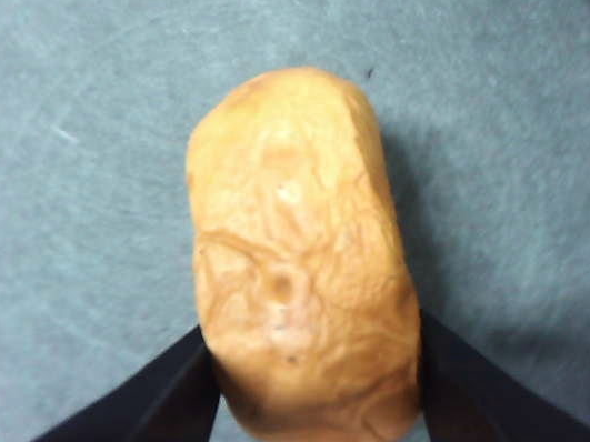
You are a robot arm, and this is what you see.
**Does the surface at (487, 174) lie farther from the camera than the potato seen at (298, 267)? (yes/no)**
yes

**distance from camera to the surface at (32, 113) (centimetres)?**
17.2 centimetres

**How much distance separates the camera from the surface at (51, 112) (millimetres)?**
171 millimetres

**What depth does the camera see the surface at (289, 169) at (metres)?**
0.098 metres

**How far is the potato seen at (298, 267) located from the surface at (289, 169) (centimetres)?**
1.9 centimetres

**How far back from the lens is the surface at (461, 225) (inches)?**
5.9 inches

